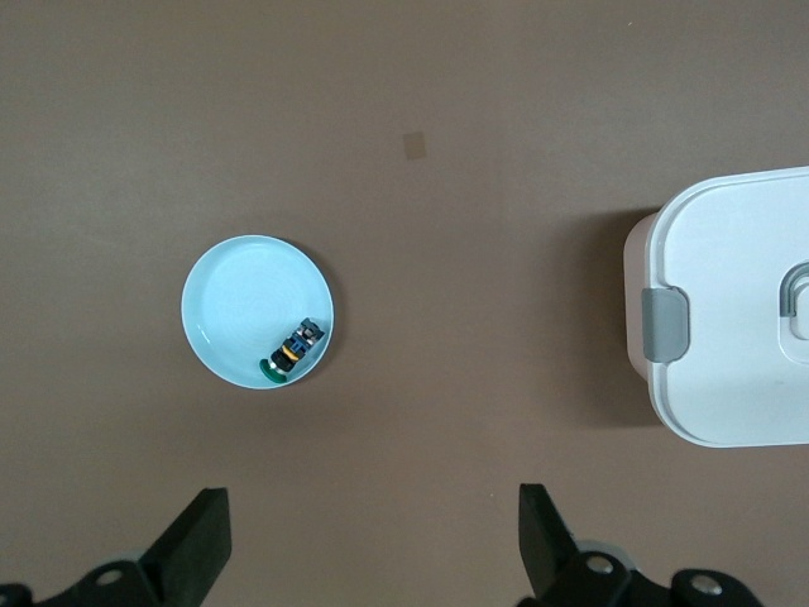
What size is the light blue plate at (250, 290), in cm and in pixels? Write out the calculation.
Actual size ≈ 18.5 cm
Opposite edges: (257, 235), (257, 388)
Size in pixels = 388 − 235 = 153 px
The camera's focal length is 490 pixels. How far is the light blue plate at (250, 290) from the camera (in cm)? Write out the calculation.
Depth = focal length × actual size ÷ size in pixels = 490 × 18.5 ÷ 153 = 59.2 cm
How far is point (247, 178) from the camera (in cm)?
57.8
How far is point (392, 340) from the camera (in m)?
0.594
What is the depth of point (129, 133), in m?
0.580
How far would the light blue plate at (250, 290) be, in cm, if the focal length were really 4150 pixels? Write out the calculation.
Depth = focal length × actual size ÷ size in pixels = 4150 × 18.5 ÷ 153 = 501.8 cm
